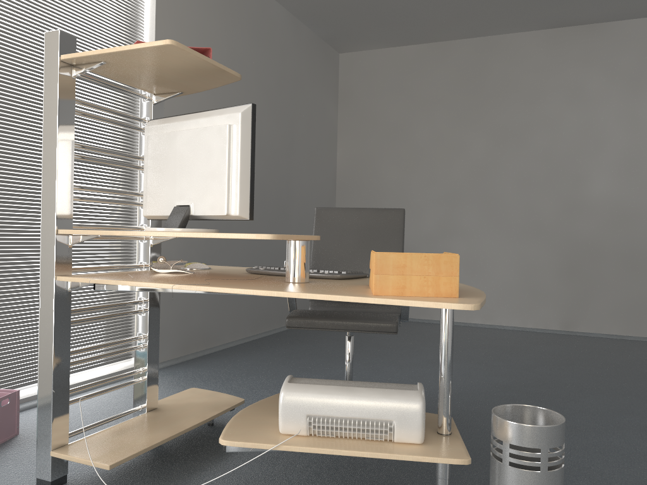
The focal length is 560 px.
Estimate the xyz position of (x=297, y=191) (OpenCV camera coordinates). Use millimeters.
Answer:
(-258, -506, 5506)

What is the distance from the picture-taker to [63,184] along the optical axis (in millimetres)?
1919

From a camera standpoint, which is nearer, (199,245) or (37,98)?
(37,98)

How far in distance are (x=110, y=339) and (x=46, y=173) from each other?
1.72m

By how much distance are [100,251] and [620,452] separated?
286cm

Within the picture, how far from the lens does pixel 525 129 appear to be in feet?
18.4

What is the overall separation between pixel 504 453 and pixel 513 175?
4455 mm

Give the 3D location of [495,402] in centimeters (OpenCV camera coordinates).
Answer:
(94, 88, 307)

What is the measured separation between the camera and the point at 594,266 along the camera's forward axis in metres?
5.36

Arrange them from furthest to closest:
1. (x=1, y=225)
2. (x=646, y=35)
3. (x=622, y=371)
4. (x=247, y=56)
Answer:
1. (x=646, y=35)
2. (x=247, y=56)
3. (x=622, y=371)
4. (x=1, y=225)

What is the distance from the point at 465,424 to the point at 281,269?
126 cm

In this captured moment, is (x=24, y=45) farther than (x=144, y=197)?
Yes

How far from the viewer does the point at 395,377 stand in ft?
11.7

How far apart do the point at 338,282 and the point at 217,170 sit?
1.78 feet

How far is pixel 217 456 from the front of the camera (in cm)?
224

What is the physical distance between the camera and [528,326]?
18.4 ft

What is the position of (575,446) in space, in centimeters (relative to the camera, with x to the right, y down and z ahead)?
(109, 89, 243)

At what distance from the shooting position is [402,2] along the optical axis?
4.99m

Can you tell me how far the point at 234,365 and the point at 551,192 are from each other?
358 centimetres

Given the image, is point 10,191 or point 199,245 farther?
point 199,245

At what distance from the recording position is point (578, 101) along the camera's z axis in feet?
17.8

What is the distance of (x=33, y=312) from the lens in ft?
9.49

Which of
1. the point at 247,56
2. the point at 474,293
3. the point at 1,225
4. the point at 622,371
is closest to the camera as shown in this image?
the point at 474,293
